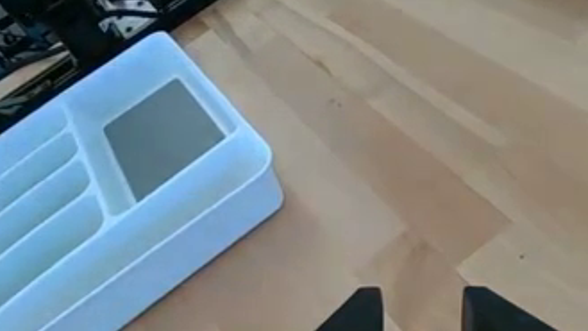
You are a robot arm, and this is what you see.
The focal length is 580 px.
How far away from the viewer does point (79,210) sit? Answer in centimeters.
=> 48.3 centimeters
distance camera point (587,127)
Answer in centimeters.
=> 36.2 centimeters
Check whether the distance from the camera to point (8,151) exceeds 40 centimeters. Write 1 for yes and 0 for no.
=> 1
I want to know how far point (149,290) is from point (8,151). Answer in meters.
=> 0.278 meters
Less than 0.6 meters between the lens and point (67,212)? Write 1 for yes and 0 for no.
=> 1
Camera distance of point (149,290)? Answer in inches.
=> 16.3 inches
